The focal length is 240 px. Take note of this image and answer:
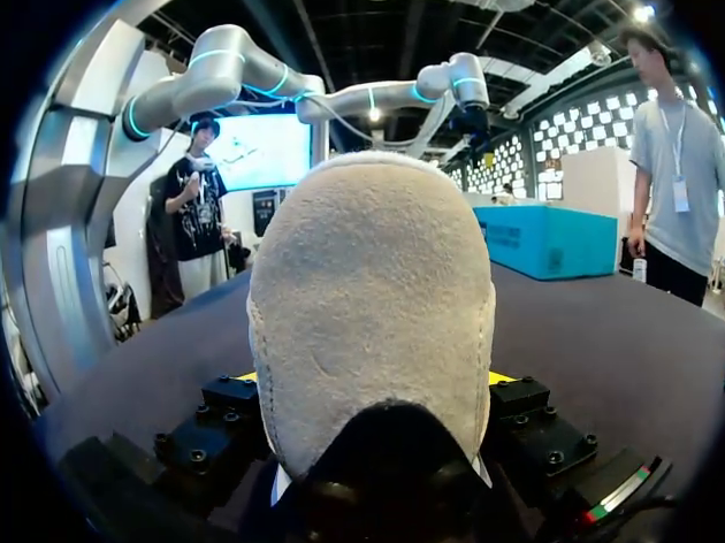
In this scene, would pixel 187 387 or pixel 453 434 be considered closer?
pixel 453 434

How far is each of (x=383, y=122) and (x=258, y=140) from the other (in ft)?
19.374

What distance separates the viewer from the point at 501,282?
0.379 m

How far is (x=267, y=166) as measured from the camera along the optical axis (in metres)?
1.695

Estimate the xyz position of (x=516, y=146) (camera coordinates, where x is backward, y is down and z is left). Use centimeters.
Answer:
(-540.8, -375.7, -446.5)

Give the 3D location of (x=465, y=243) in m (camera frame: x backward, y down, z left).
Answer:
(-0.060, -0.008, -0.027)

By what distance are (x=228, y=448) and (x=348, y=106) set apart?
825 mm

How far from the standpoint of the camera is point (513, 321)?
0.754 ft

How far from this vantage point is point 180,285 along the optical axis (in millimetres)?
1239

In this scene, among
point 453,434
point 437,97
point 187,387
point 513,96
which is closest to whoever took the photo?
point 453,434

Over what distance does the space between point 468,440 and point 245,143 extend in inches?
83.51

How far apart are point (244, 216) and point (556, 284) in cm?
462.9

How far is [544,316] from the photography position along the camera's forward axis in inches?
8.94

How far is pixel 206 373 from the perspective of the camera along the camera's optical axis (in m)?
0.161

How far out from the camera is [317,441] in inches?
1.92

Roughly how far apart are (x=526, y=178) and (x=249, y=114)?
22.538ft

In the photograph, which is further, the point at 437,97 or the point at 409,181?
the point at 437,97

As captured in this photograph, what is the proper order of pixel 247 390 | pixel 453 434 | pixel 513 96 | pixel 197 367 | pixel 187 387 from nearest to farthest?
pixel 453 434 < pixel 247 390 < pixel 187 387 < pixel 197 367 < pixel 513 96

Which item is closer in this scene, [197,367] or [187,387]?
[187,387]

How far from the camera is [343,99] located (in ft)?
2.046

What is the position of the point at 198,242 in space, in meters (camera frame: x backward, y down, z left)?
(-1.322, -0.197, 1.081)

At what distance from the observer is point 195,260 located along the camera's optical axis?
130.5 centimetres

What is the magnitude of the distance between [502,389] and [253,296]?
8.8 cm
